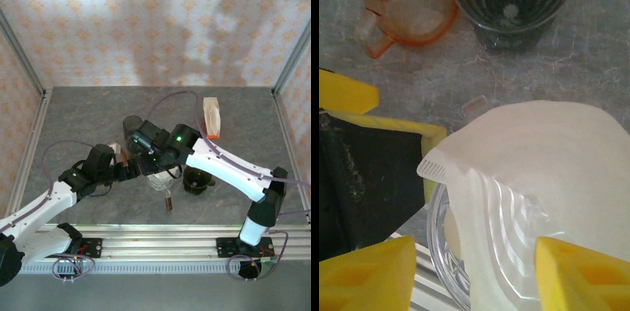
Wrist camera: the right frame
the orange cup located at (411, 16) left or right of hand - left
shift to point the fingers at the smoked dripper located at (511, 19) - right: 4 centimeters / up: 8 centimeters
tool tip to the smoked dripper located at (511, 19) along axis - 25 centimeters
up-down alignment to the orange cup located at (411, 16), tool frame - up: 9 centimeters
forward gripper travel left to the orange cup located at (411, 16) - 27 centimeters
